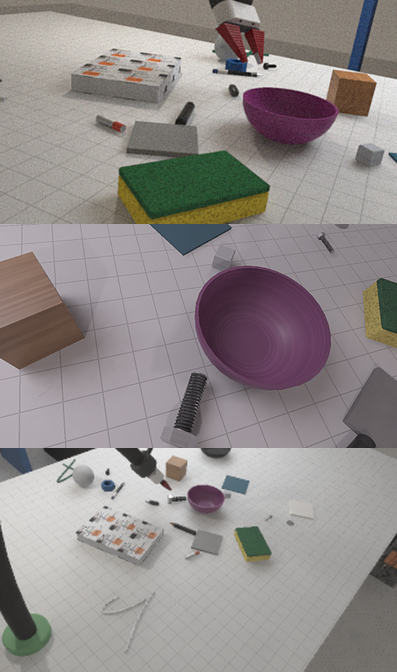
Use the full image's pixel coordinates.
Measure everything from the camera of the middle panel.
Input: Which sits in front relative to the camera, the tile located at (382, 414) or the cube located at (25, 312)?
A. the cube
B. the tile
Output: A.
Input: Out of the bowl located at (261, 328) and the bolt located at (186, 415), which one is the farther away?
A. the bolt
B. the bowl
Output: B.
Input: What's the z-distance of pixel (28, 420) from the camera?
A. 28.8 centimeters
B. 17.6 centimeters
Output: B.
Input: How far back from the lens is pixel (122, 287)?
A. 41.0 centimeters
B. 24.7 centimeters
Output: B.
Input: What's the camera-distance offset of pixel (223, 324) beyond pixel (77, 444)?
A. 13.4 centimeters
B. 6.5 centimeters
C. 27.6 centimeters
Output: B.
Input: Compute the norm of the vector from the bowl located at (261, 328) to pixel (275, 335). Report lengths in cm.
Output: 1.6 centimeters.
